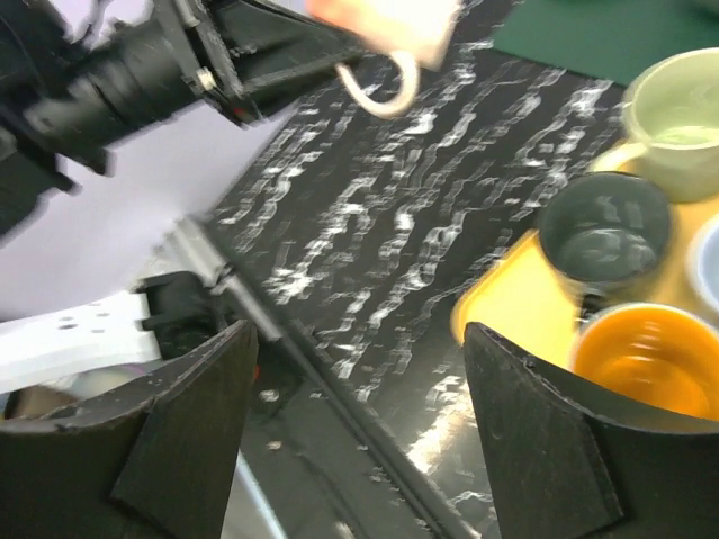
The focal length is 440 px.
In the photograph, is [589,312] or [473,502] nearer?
[589,312]

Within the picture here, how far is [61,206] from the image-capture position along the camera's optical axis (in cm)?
63.0

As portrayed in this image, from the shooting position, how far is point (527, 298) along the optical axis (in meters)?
0.402

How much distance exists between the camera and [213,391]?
108 mm

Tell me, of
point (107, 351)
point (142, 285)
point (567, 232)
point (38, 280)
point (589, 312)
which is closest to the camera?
point (589, 312)

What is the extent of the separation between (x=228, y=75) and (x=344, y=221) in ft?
1.021

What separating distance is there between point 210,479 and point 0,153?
0.266 m

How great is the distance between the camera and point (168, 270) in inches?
27.86

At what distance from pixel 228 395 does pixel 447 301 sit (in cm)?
34.9

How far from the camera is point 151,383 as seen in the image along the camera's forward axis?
0.094 m

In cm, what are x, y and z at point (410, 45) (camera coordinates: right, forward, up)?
(3.0, 25.9, 13.2)

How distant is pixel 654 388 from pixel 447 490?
7.27 inches

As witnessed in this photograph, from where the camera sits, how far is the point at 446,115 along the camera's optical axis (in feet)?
1.785

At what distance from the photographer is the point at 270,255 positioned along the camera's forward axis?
1.979 feet

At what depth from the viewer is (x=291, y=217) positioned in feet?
2.008

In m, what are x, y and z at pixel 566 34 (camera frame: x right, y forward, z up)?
(0.237, 0.499, 0.269)

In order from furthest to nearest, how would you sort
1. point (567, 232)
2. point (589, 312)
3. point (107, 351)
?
point (107, 351)
point (567, 232)
point (589, 312)

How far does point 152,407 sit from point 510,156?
466mm

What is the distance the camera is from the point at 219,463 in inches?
4.43

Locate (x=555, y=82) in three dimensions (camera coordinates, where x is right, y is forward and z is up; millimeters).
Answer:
(216, 483, 207)

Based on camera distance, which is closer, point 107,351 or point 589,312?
point 589,312

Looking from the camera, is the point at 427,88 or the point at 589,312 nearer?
the point at 589,312

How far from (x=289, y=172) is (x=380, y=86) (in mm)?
179
